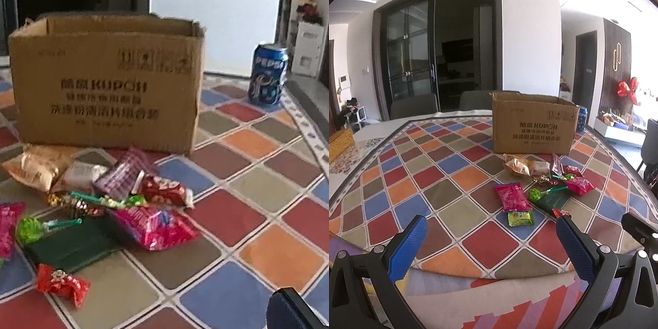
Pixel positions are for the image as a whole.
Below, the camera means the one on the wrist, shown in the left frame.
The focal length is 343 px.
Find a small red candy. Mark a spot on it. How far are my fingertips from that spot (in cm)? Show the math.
Where the fingertips would meet: at (129, 282), depth ≈ 12.9 cm
Small red candy: at (62, 284), depth ≈ 24.3 cm
Ahead = object depth - fingertip depth = 24.3 - 12.9 = 11.4 cm
Right of the fingertips ≈ -4.8 cm
Down from the fingertips ≈ 3.5 cm
Distance = √(ahead² + right² + down²) = √(11.4² + (-4.8)² + 3.5²) = 12.9 cm
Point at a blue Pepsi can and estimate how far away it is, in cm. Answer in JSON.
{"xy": [267, 74], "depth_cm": 53.4}
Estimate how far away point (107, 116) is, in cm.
40.7
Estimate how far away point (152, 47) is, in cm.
34.7
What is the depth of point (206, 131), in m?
0.485
